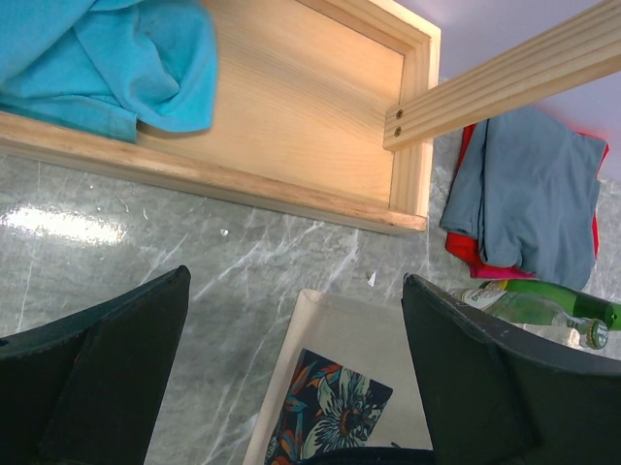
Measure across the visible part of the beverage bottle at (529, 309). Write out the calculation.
Real size ≈ 15.8 cm
Endpoints: (464, 288), (607, 336)
Apparent size = √((607 − 464)² + (336 − 288)²) = 151 px
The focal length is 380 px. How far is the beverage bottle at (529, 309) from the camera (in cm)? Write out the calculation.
Distance from the camera = focal length × real size / apparent size = 380 × 15.8 / 151 = 39.8 cm
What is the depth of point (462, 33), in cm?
43.4
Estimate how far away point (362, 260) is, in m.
0.426
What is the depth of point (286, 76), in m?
0.384
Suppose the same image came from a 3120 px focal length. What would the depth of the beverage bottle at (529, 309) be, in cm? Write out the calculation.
Distance from the camera = focal length × real size / apparent size = 3120 × 15.8 / 151 = 326.5 cm
